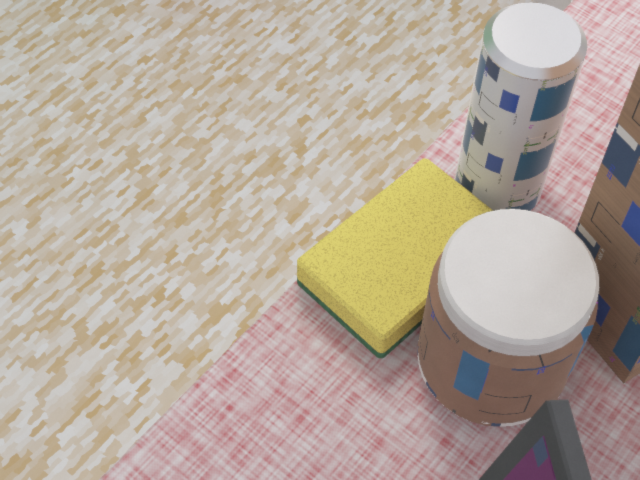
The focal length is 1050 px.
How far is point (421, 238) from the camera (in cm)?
59.6
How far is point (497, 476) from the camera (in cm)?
38.5
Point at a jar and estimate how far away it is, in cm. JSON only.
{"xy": [506, 316], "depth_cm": 49.0}
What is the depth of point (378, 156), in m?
1.790
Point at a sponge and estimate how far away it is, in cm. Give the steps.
Location: (387, 256)
Opposite edges: (334, 318), (458, 184)
Size in pixels = sqrt((458 - 334)**2 + (318 - 184)**2) = 183 px
True size ~ 10.9 cm
Depth = focal length * true size / size in pixels = 1050 * 10.9 / 183 = 62.5 cm
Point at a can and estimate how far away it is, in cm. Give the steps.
Location: (519, 103)
Opposite edges: (471, 92), (564, 121)
Size in pixels = sqrt((564 - 471)**2 + (121 - 92)**2) = 97 px
True size ~ 5.2 cm
Depth = focal length * true size / size in pixels = 1050 * 5.2 / 97 = 56.3 cm
